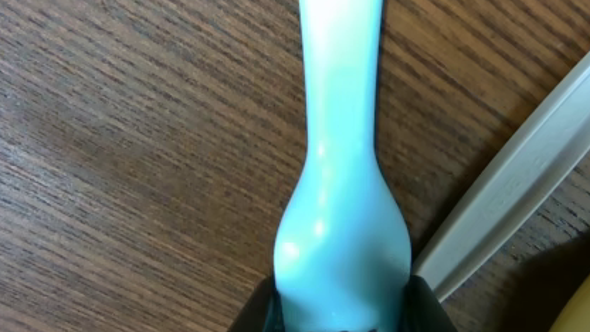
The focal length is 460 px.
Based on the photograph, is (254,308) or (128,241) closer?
(254,308)

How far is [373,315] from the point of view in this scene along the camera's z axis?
88 mm

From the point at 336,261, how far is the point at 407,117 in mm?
30

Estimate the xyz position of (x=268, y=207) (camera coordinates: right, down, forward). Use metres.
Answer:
(-0.005, 0.008, 0.095)

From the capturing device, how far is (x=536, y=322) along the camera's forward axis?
0.102 metres

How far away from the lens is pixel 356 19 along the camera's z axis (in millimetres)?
75

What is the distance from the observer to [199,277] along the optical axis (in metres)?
0.102

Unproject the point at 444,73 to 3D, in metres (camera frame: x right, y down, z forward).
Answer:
(0.028, -0.017, 0.083)

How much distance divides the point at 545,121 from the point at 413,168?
0.027 meters

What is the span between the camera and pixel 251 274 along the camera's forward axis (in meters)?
0.101

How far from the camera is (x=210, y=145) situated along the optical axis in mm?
91

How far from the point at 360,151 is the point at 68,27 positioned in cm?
5.7

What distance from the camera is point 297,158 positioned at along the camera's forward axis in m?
0.091

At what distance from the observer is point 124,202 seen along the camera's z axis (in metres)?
0.096

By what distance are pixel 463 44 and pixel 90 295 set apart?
0.092 metres

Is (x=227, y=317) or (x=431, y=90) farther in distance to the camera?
(x=227, y=317)

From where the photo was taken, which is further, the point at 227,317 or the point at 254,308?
the point at 227,317

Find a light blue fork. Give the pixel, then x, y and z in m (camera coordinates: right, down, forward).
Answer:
(341, 92), at (0.008, -0.013, 0.079)
